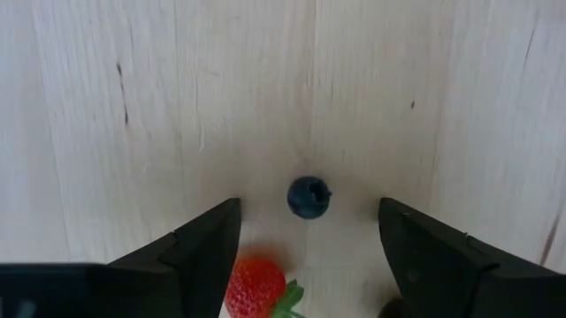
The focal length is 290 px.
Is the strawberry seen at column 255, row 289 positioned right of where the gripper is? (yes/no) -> no
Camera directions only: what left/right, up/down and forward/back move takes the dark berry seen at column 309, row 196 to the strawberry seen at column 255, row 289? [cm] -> left: 2 cm, down: 3 cm, forward: 0 cm
